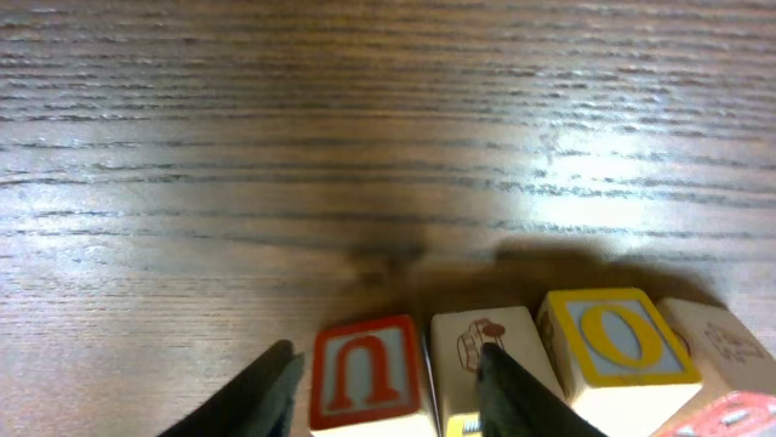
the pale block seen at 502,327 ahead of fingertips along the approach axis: 1.5 centimeters
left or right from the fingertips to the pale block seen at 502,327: right
